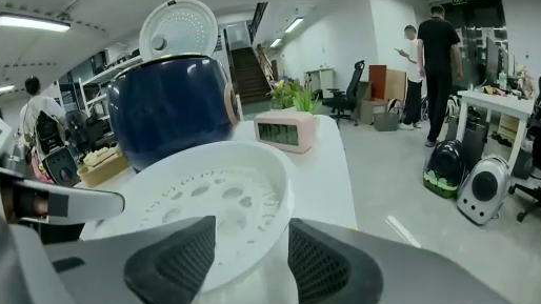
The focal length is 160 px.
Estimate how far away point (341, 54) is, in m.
3.003
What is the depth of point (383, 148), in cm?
160.2
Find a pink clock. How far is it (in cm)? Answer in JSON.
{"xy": [285, 130], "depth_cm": 31.2}
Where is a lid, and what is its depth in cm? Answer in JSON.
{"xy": [182, 25], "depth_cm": 40.9}
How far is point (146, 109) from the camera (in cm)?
22.2
